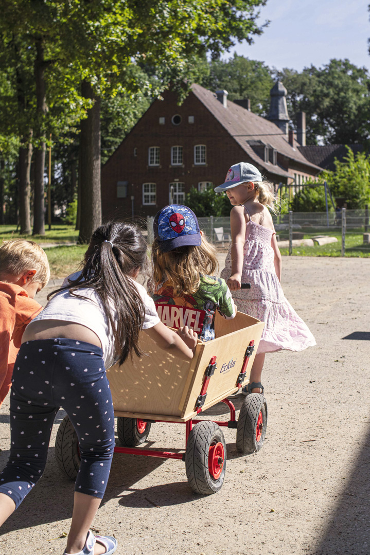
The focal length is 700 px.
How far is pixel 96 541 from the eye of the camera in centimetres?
295

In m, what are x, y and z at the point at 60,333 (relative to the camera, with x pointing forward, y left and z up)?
(2.69, 0.48, -0.22)

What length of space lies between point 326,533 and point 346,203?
1419 inches

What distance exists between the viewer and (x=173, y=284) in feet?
12.4

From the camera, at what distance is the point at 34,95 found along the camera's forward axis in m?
30.7

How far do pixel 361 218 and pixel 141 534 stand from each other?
75.0ft

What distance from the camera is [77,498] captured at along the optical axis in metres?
2.75

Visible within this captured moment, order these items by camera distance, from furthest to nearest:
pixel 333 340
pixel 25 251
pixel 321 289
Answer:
pixel 321 289 → pixel 333 340 → pixel 25 251

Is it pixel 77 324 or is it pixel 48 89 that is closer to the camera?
pixel 77 324

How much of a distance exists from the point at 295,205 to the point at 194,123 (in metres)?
15.4

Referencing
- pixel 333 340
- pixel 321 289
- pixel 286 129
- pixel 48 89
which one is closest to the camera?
pixel 333 340

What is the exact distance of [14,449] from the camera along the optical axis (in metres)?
2.82

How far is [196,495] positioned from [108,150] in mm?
62342

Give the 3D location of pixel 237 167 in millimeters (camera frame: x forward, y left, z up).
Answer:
(5027, -381, 798)

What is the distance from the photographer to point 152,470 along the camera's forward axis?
13.3 ft

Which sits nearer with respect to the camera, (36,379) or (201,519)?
(36,379)

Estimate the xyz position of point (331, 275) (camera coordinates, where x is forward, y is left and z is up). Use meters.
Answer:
(16.49, -3.49, 0.04)

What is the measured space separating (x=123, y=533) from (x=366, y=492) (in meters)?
1.30

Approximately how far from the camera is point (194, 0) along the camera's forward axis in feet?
62.8

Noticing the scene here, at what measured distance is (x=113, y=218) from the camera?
3209 millimetres

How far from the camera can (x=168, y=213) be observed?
364 cm

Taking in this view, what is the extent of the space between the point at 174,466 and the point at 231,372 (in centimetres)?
68

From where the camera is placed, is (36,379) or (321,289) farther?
(321,289)
